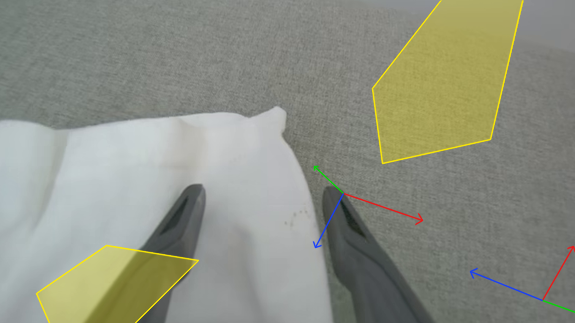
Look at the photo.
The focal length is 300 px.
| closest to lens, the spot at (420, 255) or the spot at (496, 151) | spot at (420, 255) |
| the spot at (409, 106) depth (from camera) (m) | 0.18 |
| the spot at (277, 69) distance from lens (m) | 0.17 |
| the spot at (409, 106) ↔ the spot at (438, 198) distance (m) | 0.05 |
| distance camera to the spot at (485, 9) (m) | 0.34 |
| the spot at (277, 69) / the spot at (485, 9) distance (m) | 0.30 |
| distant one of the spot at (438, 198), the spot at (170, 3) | spot at (170, 3) |
